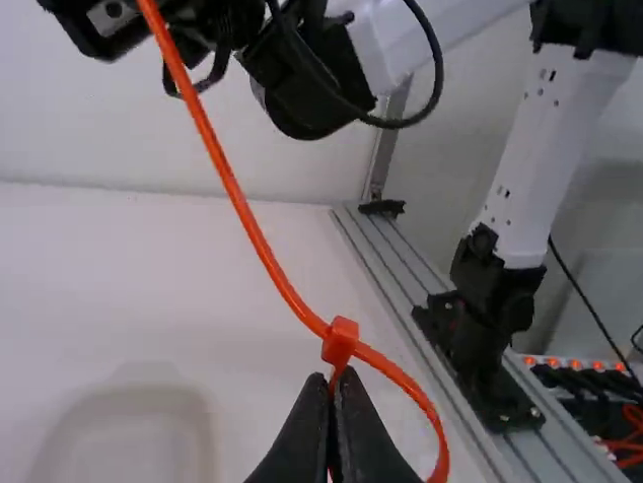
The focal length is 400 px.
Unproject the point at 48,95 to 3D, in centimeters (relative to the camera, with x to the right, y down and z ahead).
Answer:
(-50.3, -26.8, 73.5)

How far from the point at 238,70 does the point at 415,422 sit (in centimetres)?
69.1

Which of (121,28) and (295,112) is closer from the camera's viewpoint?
(121,28)

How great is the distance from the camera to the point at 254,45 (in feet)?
0.752

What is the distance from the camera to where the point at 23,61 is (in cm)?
70.2

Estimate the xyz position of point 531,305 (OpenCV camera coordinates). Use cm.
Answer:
(21.6, 6.6, 39.8)

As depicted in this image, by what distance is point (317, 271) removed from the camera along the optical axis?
2.237ft

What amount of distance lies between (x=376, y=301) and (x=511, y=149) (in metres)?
0.335

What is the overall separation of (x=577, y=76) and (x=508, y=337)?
0.876 ft

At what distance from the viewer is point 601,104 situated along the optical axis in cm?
32.2

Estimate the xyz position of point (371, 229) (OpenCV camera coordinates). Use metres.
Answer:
(0.101, -0.023, 0.793)

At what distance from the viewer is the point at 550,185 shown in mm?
353

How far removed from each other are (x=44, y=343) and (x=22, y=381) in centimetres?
5.4

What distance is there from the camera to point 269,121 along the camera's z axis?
2.753 ft

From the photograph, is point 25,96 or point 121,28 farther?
point 25,96

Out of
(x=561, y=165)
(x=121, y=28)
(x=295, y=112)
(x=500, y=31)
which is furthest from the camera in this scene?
(x=500, y=31)

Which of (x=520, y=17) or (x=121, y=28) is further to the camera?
(x=520, y=17)

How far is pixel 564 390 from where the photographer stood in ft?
1.828

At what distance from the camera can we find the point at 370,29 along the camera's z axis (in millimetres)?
243

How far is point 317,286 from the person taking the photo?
64.0 centimetres

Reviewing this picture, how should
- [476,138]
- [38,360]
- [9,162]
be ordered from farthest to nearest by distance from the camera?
[476,138]
[9,162]
[38,360]

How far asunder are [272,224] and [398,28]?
1.938ft

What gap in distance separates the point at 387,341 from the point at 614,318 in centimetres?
141.1
